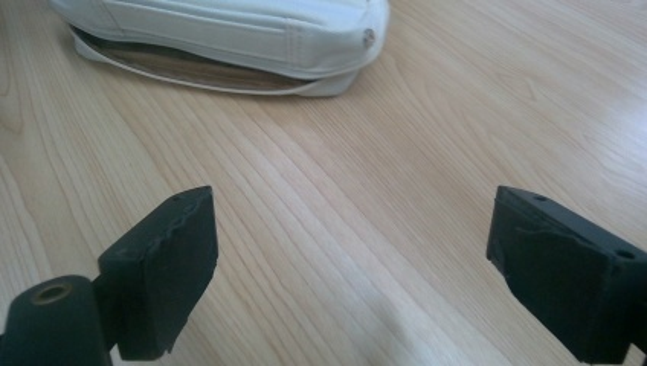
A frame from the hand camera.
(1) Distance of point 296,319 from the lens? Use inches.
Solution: 6.0 in
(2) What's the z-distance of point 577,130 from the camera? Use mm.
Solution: 213 mm
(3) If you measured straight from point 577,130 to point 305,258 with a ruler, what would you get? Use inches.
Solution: 7.6 in
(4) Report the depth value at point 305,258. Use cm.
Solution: 16.6 cm
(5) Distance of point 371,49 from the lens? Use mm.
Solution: 198 mm
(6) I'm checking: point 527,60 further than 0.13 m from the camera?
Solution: yes
